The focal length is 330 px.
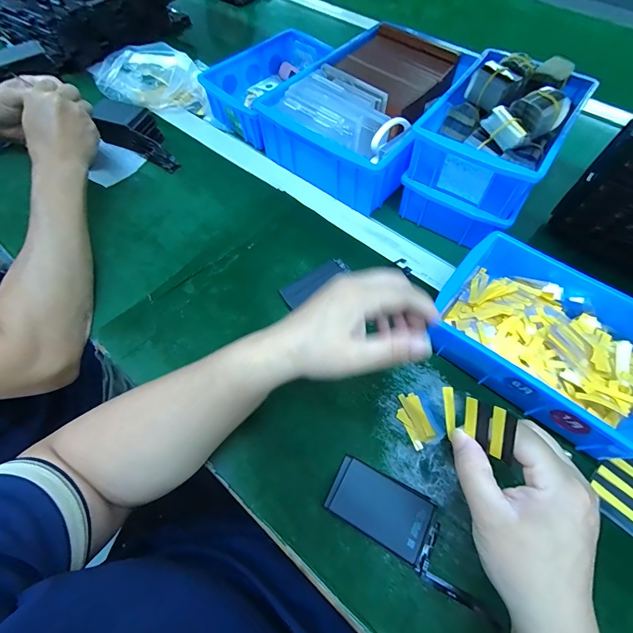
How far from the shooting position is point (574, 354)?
1.026 ft

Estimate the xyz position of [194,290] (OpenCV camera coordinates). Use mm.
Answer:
(-143, -31, 391)

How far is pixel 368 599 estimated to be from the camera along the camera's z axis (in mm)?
257

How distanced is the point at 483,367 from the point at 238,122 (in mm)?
478

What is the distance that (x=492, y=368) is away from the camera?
30.5 cm

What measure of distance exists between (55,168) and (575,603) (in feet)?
1.865

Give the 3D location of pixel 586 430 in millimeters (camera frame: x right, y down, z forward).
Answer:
(221, 93, 273)

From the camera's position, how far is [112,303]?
1.261ft

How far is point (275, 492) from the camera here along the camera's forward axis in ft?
0.968

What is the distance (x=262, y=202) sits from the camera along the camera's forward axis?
0.461m

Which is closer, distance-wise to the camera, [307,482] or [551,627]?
[551,627]

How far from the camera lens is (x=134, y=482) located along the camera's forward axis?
25.5cm

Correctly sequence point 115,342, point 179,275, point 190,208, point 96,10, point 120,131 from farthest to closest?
point 96,10 → point 120,131 → point 190,208 → point 179,275 → point 115,342

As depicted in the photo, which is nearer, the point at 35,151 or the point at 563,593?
the point at 563,593

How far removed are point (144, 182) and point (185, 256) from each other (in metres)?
0.166

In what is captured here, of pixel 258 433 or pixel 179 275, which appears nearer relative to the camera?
pixel 258 433

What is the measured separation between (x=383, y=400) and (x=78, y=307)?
1.085 feet

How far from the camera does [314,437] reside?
0.316 m

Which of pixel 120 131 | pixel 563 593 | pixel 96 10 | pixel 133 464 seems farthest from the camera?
pixel 96 10

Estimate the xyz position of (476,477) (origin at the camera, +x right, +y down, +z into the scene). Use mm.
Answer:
(98, 98, 204)

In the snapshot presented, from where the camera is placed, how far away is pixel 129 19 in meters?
0.643

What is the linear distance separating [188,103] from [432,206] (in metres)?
0.450

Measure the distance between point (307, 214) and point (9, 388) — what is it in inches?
14.32
